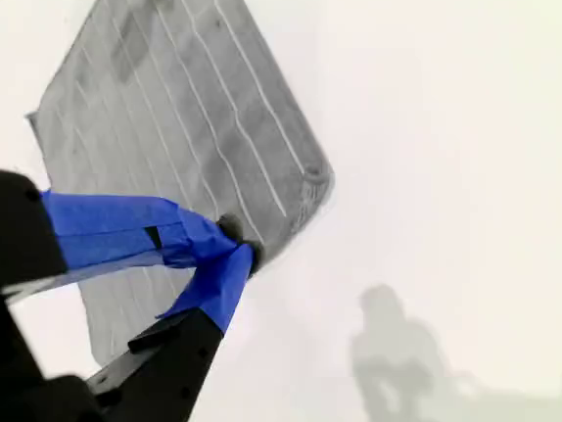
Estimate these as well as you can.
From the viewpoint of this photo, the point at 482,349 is 19.8 cm away.
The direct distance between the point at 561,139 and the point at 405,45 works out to 8.9 cm.
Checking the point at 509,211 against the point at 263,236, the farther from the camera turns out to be the point at 263,236.
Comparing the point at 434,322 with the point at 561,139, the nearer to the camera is the point at 561,139.
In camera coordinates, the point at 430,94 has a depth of 21.8 cm.
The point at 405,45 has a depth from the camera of 22.7 cm.
